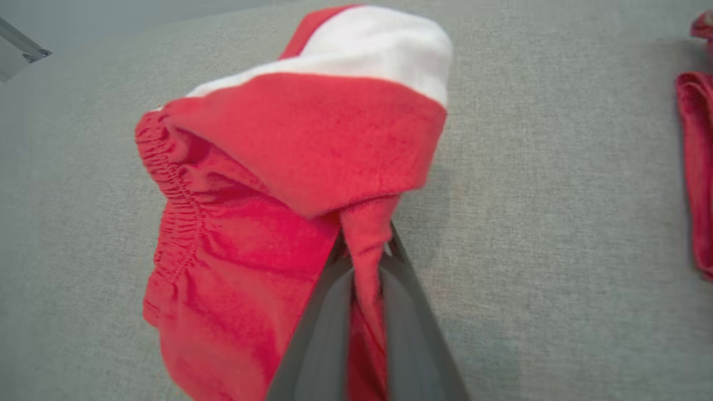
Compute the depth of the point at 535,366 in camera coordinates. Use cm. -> 11.8 centimeters
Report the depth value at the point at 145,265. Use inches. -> 7.0 inches
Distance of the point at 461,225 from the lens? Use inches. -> 5.7 inches
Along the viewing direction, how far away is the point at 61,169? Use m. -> 0.239 meters
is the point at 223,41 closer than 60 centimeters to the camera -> yep
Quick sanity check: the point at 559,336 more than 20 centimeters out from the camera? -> nope
